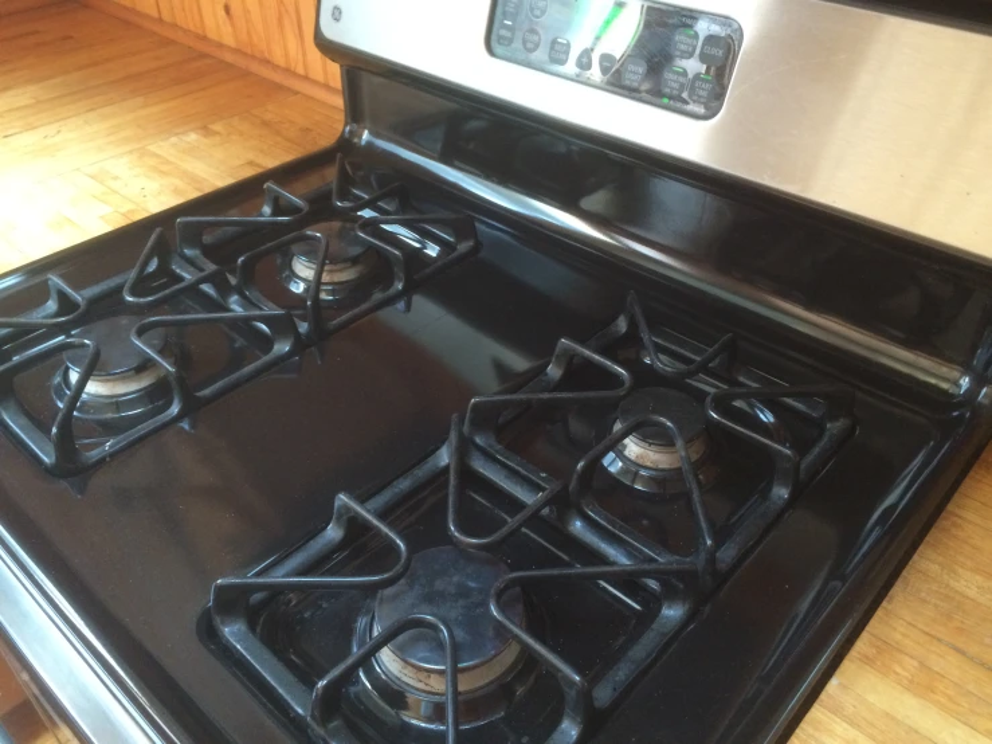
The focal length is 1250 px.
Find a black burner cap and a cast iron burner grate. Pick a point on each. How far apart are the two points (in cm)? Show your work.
Black burner cap: at (450, 603), depth ≈ 77.4 cm
Cast iron burner grate: at (522, 520), depth ≈ 80.5 cm
Difference across the image ≈ 6.6 cm
Depth difference = 80.5 − 77.4 = 3.1 cm
Straight-line distance = √(difference across the image² + depth difference²) = √(6.6² + 3.1²) = 7.3 cm
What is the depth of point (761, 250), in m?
0.975
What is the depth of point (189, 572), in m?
0.829
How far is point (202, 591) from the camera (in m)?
0.817
